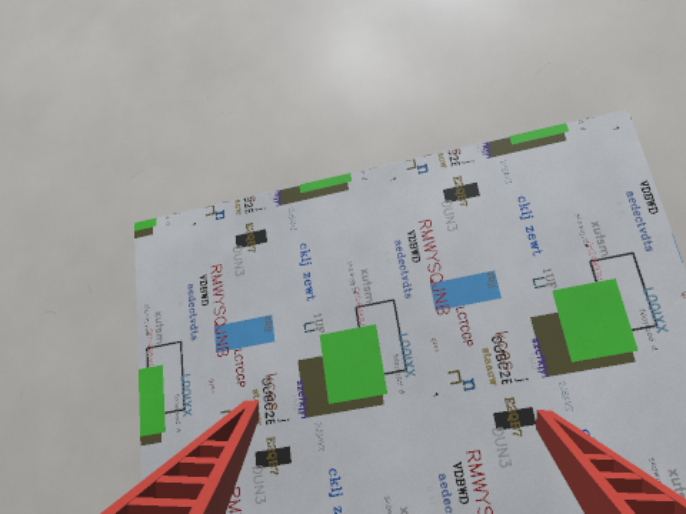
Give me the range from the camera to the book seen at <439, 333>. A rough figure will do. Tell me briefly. The book seen at <439, 333> sits 26 cm from the camera.
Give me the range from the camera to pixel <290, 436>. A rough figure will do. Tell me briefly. From the lens, pixel <290, 436> is about 26 cm away.
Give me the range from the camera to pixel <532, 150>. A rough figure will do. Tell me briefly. The distance from the camera to pixel <532, 150> is 27 cm.
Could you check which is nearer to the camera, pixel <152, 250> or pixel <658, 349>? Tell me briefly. Looking at pixel <152, 250> and pixel <658, 349>, the camera sits closer to pixel <658, 349>.
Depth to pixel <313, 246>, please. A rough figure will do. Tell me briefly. The estimated depth of pixel <313, 246> from the camera is 28 cm.
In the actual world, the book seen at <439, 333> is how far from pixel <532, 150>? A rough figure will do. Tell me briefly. The distance separating the book seen at <439, 333> and pixel <532, 150> is roughly 9 cm.
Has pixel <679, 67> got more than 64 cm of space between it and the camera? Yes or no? No
